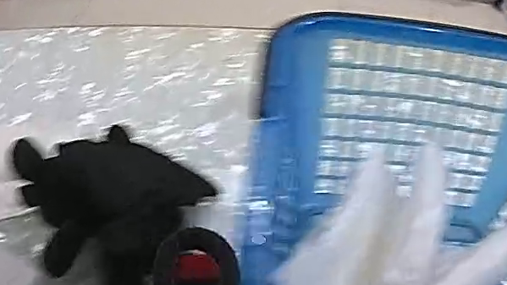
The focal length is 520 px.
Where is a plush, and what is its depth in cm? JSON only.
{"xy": [115, 192], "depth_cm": 28.9}
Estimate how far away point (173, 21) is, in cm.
133.7
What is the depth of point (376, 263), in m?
0.231
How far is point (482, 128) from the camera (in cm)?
27.5
